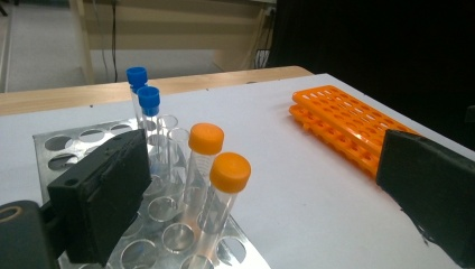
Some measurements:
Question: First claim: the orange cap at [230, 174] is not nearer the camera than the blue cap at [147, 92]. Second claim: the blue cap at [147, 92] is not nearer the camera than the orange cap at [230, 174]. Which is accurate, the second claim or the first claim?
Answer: the second claim

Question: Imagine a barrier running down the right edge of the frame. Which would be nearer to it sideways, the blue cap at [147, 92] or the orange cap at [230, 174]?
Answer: the orange cap

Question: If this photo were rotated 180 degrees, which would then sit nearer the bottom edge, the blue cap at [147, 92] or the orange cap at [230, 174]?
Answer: the blue cap

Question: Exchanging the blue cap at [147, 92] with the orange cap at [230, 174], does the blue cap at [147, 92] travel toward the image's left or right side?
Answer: right

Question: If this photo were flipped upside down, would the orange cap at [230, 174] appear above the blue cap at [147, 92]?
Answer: yes

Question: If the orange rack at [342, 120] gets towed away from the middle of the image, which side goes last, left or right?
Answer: left

